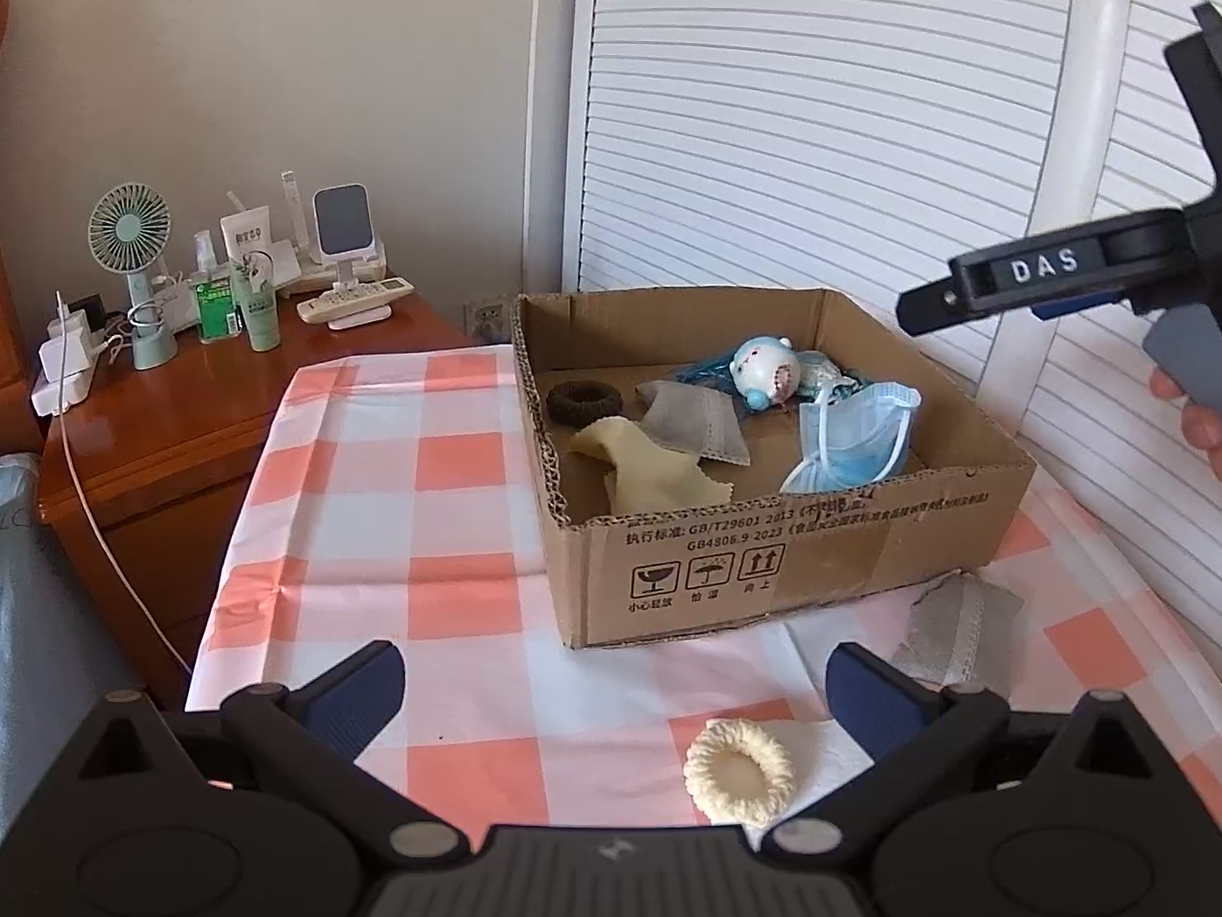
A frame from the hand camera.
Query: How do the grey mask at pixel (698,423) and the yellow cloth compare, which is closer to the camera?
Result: yellow cloth
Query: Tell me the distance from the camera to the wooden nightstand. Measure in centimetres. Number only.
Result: 53.8
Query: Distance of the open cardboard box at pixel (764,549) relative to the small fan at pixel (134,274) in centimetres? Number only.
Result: 70.9
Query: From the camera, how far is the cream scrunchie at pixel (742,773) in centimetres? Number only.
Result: 22.9
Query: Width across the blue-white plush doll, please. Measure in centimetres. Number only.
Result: 4.6
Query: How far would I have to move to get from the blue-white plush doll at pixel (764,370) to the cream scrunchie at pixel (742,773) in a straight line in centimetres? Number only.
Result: 26.5
